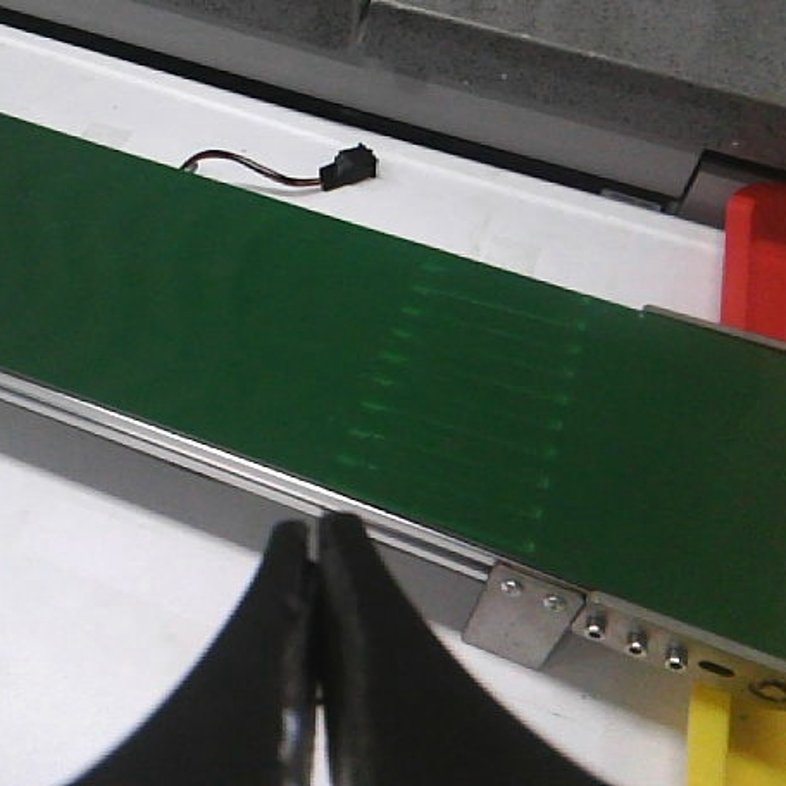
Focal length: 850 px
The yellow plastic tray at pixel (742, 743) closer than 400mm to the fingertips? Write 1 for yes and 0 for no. 1
